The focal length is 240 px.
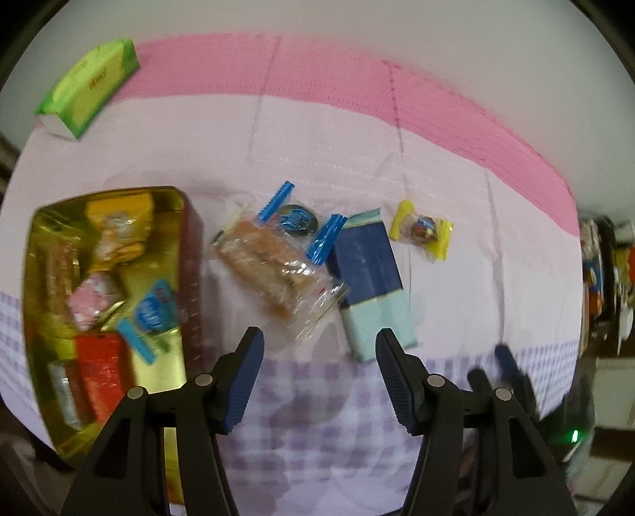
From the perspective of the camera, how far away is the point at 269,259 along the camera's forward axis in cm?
16.8

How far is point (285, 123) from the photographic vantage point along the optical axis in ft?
0.685

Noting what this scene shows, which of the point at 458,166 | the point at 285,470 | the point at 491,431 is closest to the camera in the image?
the point at 491,431

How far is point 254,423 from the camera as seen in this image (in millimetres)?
160

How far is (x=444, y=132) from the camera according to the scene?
0.259 metres

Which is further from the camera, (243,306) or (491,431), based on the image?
(243,306)

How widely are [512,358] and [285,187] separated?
1.034 feet

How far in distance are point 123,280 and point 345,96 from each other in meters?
0.296

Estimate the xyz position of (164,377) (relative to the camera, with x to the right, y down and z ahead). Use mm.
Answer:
(-123, 87, 152)

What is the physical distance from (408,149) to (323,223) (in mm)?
142

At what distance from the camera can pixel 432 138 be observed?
0.823ft

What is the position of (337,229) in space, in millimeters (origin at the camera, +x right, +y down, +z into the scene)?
(15, -30, 185)

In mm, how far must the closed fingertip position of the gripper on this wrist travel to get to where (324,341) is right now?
58

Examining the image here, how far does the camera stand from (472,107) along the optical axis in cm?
29.1

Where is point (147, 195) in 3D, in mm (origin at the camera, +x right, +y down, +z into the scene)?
(-120, -52, 135)

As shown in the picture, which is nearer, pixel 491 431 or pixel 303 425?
pixel 491 431

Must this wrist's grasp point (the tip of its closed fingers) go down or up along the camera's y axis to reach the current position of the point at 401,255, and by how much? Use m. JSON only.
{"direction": "up", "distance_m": 0.047}

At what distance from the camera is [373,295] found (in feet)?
0.609

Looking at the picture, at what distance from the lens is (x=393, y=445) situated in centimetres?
18.1

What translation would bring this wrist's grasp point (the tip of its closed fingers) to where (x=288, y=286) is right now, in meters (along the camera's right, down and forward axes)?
(-0.021, -0.022, 0.039)

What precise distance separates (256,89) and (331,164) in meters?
0.129

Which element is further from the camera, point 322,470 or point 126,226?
point 322,470

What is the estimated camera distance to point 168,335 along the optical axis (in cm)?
15.9

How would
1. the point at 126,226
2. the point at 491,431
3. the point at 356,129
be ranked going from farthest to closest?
the point at 356,129 → the point at 126,226 → the point at 491,431

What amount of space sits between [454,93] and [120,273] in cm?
51.4

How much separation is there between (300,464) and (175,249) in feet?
0.694

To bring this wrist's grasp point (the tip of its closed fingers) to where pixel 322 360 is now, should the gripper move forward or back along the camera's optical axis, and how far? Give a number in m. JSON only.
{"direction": "forward", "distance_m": 0.049}
